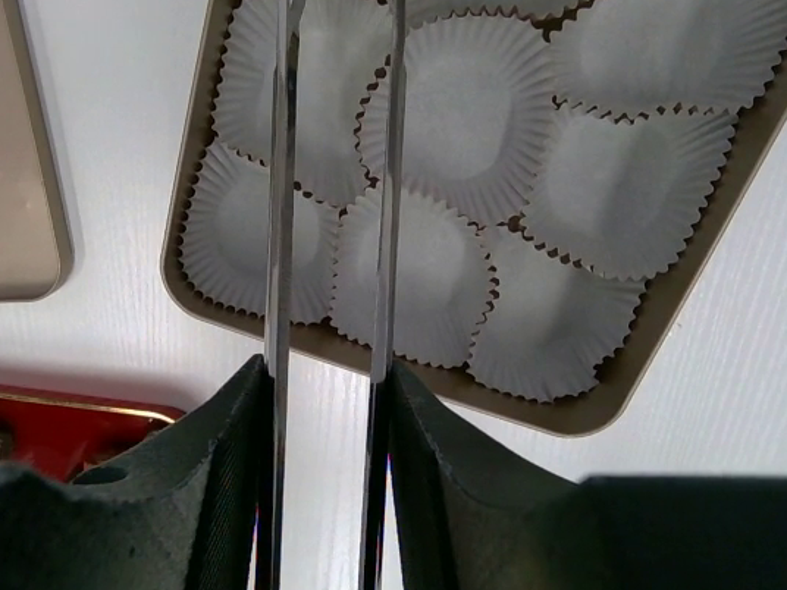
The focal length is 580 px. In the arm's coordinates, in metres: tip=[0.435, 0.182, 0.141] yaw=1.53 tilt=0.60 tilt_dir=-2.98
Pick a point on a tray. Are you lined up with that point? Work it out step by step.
Tray: pixel (585, 414)
Spot straight below the gripper: (359, 281)
Gap right in the picture ≈ 0.092 m
Gap up in the picture ≈ -0.047 m
Picture right, in the arm's axes = (cos(yaw), sin(yaw)) = (cos(1.53), sin(1.53)) = (0.041, 0.999)
Picture up, in the arm's axes = (-sin(yaw), cos(yaw)) = (-0.999, 0.041)
Move = gap right × picture right + gap up × picture up = 0.092 × (0.041, 0.999) + (-0.047) × (-0.999, 0.041) = (0.051, 0.090) m
Goal = tip + move = (0.435, 0.182) + (0.051, 0.090) = (0.486, 0.272) m
Distance to move = √(0.051² + 0.090²) = 0.103 m
Lined up (within 0.02 m)? 0.103 ≥ 0.02, so no
